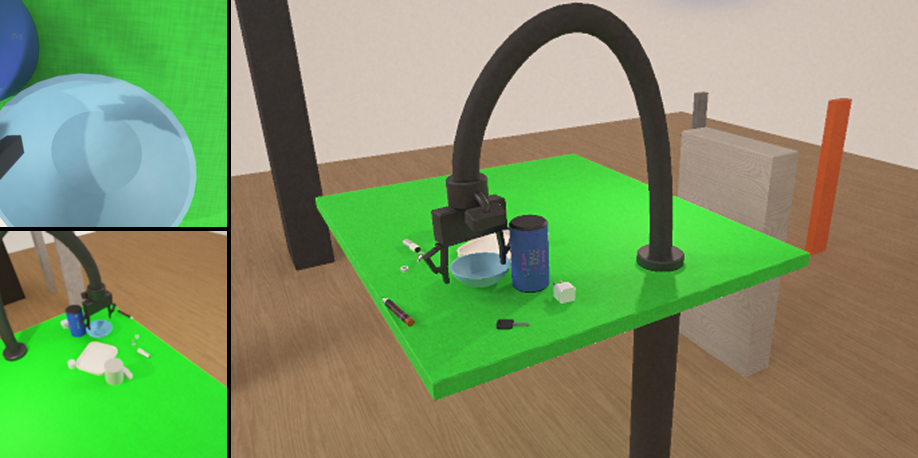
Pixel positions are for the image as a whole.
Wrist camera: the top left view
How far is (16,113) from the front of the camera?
4.67 inches

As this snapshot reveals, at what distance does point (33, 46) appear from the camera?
122 millimetres

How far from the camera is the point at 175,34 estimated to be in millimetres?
127

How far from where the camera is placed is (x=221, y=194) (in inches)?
6.08

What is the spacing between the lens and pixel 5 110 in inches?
4.41

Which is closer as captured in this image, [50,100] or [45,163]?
[50,100]

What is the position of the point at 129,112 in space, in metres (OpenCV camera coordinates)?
(0.009, -0.001, 0.132)

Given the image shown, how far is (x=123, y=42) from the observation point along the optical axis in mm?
131

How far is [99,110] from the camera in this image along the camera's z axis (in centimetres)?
13.8

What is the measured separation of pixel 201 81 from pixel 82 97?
6.7cm

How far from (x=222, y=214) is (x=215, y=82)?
0.302 ft

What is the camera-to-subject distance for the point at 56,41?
0.133 m

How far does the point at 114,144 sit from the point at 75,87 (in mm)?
45

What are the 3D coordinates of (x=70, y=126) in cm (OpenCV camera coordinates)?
(-2.6, 0.8, 14.3)

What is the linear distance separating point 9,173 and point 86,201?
0.165ft
